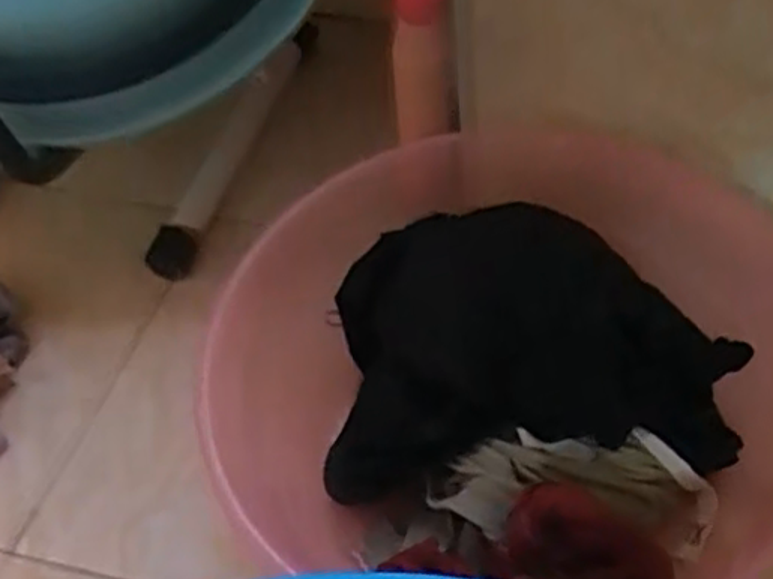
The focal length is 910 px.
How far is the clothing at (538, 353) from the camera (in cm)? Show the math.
Edge pixels: (360, 372), (749, 344)
True size ≈ 25.1 cm
Size in pixels = √((749 - 360)² + (372 - 344)²) = 390 px
Distance = focal length × true size / size in pixels = 910 × 25.1 / 390 = 58.6 cm
